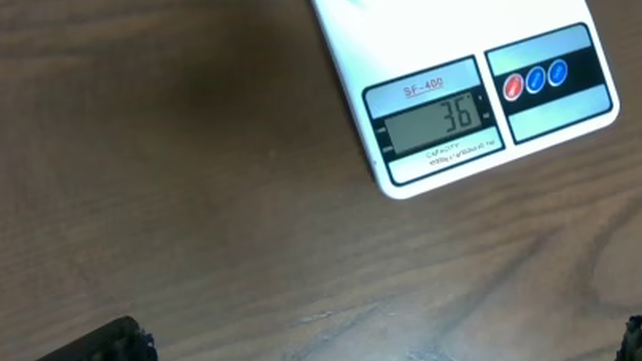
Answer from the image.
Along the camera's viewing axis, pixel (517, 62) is 27.7 cm out.
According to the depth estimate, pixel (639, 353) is 8.8 cm from the camera.
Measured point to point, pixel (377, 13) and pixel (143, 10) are 12.9 cm apart.
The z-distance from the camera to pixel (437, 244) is 28.2 cm.
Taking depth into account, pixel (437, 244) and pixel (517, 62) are 11.1 cm apart.
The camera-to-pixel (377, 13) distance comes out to 27.5 cm.
